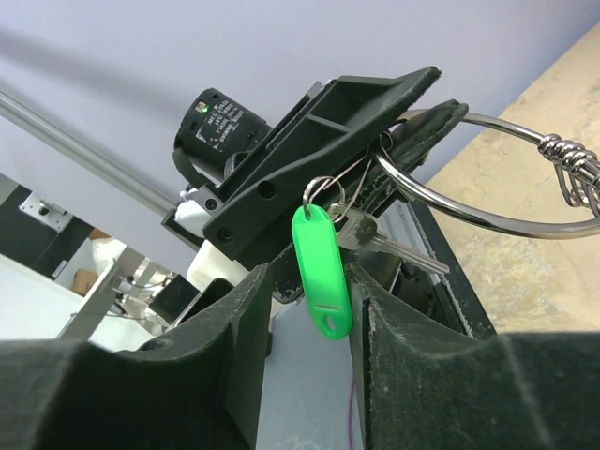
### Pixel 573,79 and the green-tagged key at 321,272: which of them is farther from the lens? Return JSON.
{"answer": "pixel 573,79"}

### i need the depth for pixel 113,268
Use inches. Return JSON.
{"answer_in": 45.0}

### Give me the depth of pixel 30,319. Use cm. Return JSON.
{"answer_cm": 221.5}

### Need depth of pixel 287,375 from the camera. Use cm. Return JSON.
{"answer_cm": 66.2}

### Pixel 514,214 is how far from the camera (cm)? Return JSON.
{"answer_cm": 44.4}

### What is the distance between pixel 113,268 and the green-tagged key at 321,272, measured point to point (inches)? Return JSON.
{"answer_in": 46.8}

